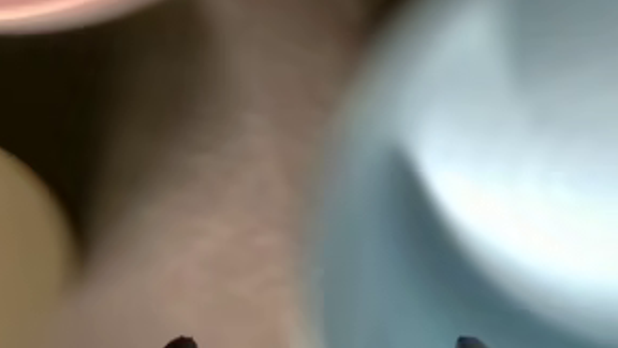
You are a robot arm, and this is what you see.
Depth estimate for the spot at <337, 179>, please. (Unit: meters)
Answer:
0.150
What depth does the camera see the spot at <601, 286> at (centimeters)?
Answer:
15.1
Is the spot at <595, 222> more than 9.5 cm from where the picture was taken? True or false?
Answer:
True.
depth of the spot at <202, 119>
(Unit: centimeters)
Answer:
14.7
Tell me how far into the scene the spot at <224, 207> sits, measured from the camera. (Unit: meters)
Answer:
0.155
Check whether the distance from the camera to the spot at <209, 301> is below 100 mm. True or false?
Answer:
False.
